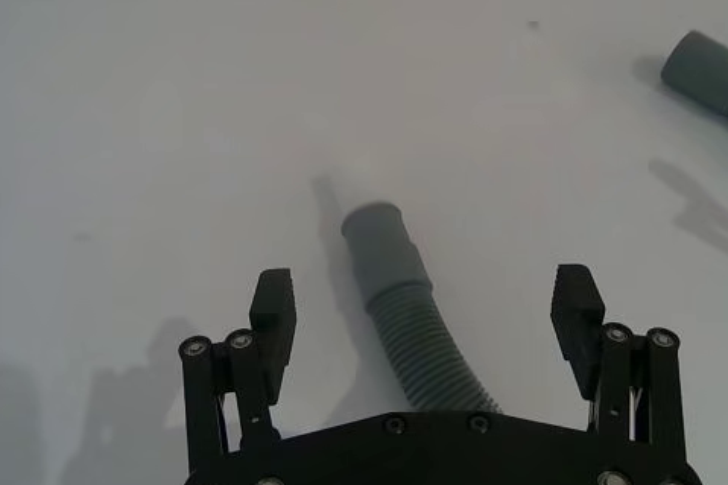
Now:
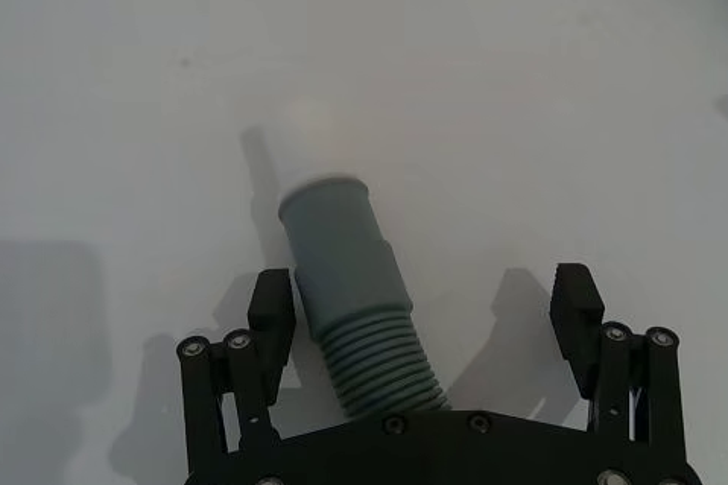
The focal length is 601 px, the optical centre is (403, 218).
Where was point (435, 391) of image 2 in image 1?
[454, 350]
